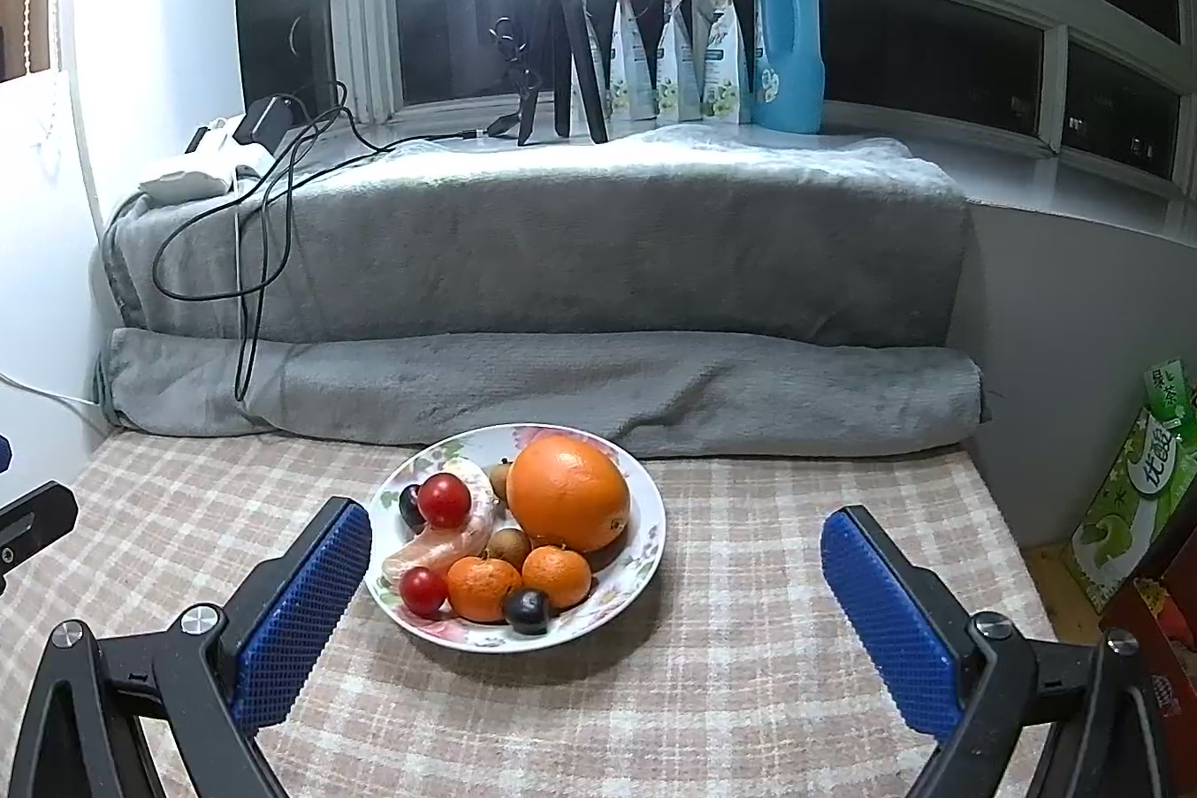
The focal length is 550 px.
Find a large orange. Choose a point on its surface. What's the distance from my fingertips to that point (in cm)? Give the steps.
Where the fingertips would meet: at (596, 501), depth ≈ 12.9 cm
Large orange: at (568, 494), depth ≈ 28.4 cm
Ahead = object depth − fingertip depth = 28.4 − 12.9 = 15.5 cm
Right of the fingertips ≈ -1.3 cm
Down from the fingertips ≈ 4.0 cm
Total distance = √(ahead² + right² + down²) = √(15.5² + (-1.3)² + 4.0²) = 16.1 cm
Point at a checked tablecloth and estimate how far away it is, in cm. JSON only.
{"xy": [676, 721], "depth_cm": 22.0}
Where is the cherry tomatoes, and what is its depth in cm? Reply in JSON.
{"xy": [444, 500], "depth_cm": 29.2}
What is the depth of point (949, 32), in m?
0.872
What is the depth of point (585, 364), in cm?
39.6
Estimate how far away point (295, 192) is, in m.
0.384
